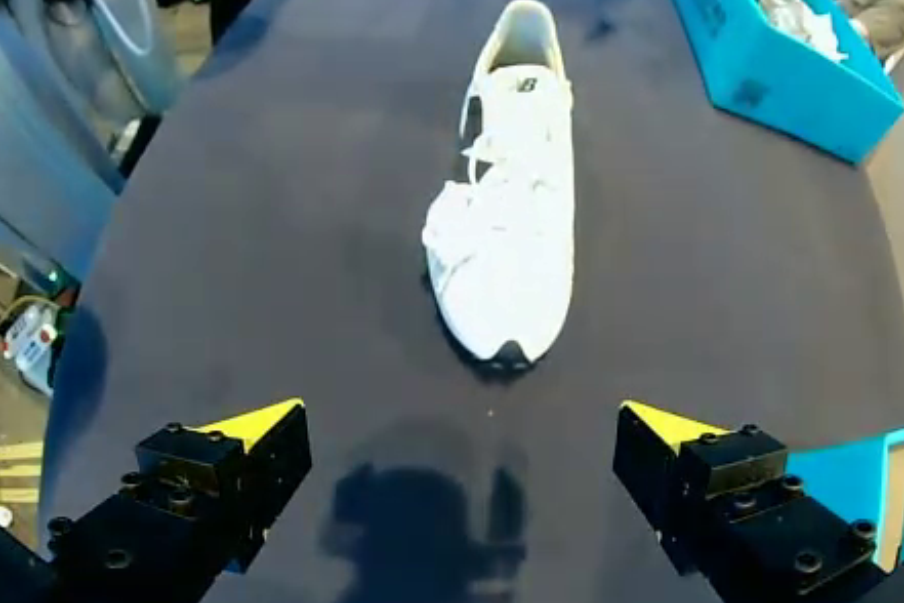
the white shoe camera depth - 27.3 centimeters
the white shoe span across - 9.0 centimeters
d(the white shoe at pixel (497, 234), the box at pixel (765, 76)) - 40.8 centimeters
